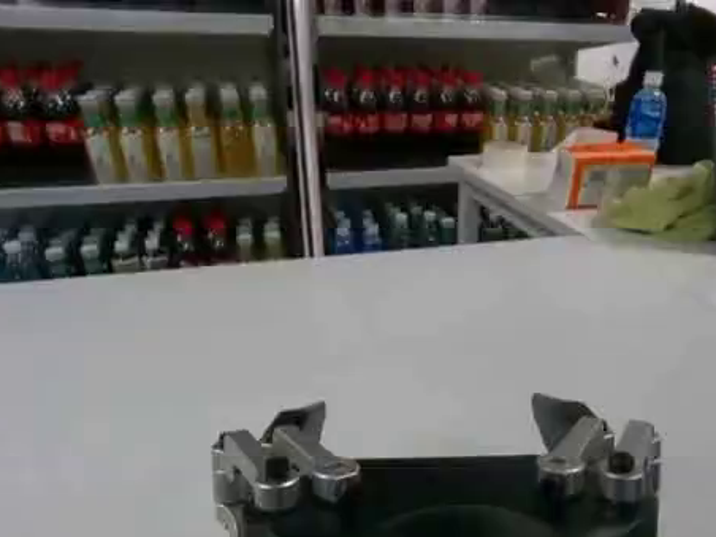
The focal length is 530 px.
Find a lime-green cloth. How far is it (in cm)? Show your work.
Location: (669, 209)
Edges: (653, 183), (674, 239)
Size in the image = √((674 - 653)² + (239 - 183)²) = 60 px
True size ≈ 8.8 cm
Depth = focal length · true size / size in the image = 530 · 8.8 / 60 = 77.7 cm
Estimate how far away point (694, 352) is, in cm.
45.8
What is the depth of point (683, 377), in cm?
42.1
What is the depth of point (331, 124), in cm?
129.5
